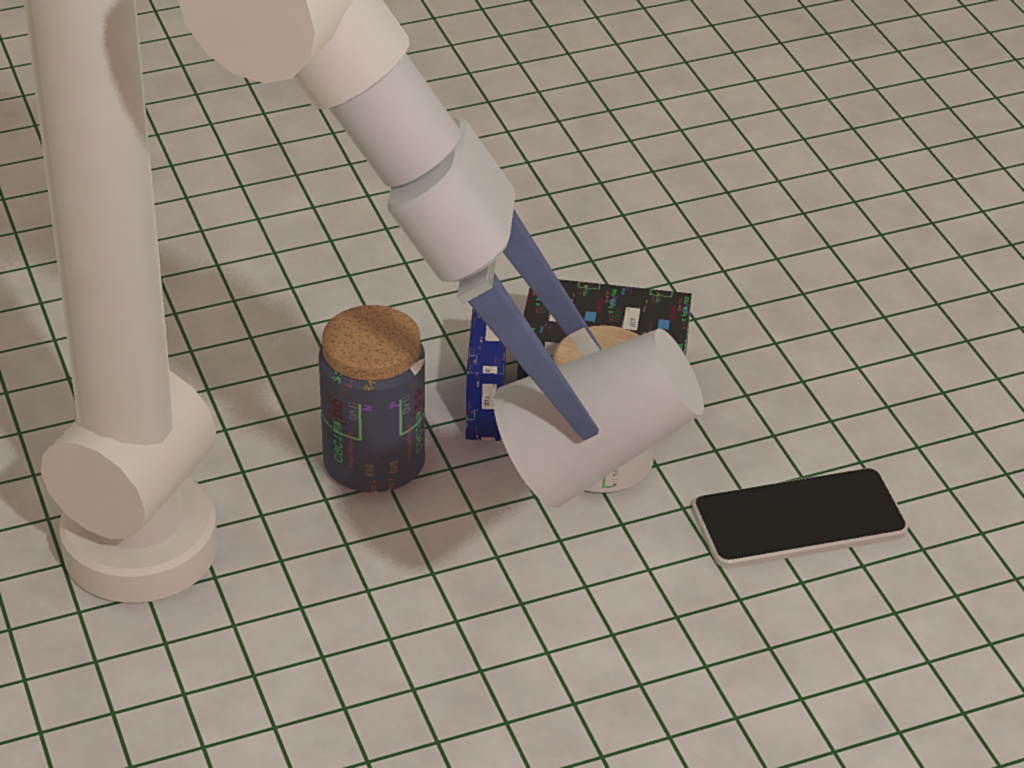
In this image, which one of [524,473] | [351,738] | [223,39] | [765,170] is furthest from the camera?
[765,170]

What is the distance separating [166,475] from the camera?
5.341ft

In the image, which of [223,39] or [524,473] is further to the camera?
[524,473]

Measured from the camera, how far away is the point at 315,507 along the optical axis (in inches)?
69.34

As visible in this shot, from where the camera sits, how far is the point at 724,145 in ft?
6.967

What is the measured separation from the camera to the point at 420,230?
4.287ft

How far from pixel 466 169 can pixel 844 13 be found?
1.071 meters

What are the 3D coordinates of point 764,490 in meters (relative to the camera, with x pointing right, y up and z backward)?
(0.192, -0.081, -1.774)

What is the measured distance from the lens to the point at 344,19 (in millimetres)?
1264

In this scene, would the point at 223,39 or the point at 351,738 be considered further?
the point at 351,738

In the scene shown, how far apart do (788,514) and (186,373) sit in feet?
1.626

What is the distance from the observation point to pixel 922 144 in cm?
213.2

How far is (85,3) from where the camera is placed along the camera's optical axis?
1373 millimetres

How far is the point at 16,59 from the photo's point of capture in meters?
2.203

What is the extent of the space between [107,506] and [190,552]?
79 millimetres

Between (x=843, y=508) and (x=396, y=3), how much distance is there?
79.5cm

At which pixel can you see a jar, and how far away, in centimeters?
(372, 398), 170.3 centimeters

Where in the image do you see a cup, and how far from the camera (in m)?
(619, 401), 1.380 m

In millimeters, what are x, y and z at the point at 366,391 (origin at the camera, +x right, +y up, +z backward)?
(-106, -5, -1698)
